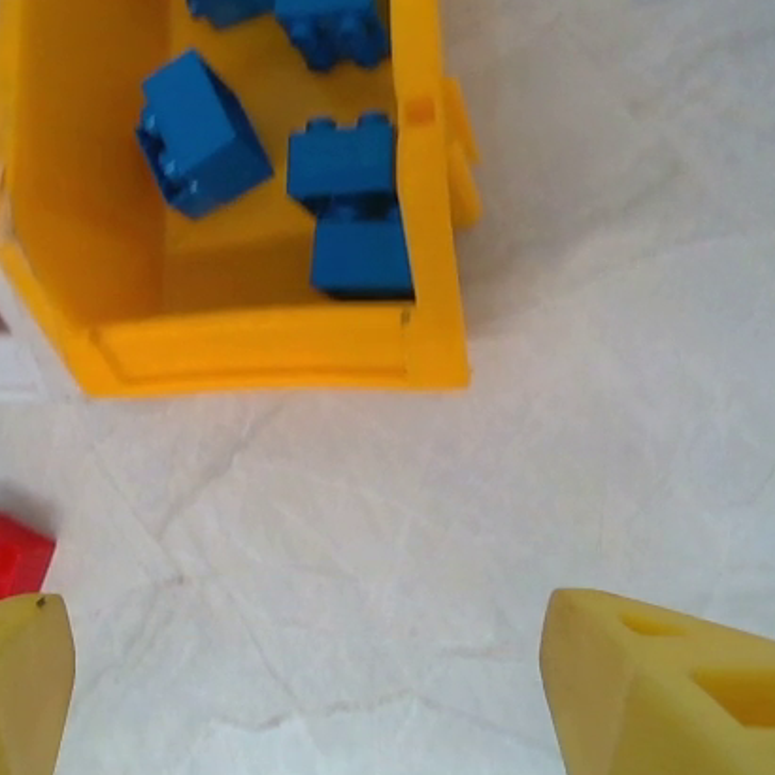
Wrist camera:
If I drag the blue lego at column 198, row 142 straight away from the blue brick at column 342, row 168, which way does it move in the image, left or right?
Left.
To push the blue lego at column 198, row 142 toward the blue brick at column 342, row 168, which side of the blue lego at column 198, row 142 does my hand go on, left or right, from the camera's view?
Left.
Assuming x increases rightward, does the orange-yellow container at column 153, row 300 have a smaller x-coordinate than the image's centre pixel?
Yes.
